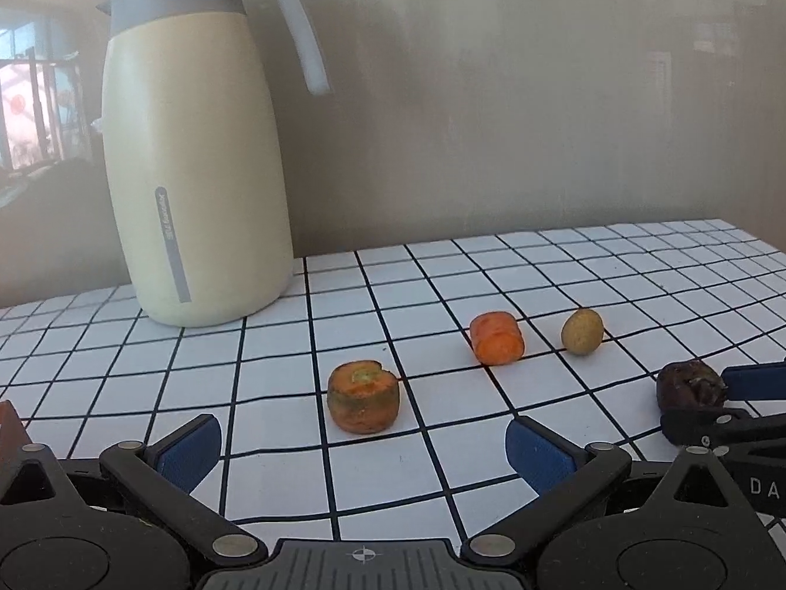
Were the photo reflected across its horizontal midline, where would the small yellowish round fruit at [581, 335] end up, left or right?
Answer:
right
Turn this picture upside down. Is the tall cream jug at [186, 123] then on the right or left of the carrot stub at [496, 338]?
Answer:
right
After the small yellowish round fruit at [581, 335] and the tall cream jug at [186, 123] trade places, the small yellowish round fruit at [581, 335] ends up on which side of where it started in the image, right or left?
Answer:
left
If you rotated this photo by 180 degrees, would the tall cream jug at [186, 123] be the lower of the two, compared with the small yellowish round fruit at [581, 335]?
Answer:
yes
With scissors working down from the picture's top, which of the tall cream jug at [186, 123] or the carrot stub at [496, 338] do they reach first?
Answer:
the tall cream jug
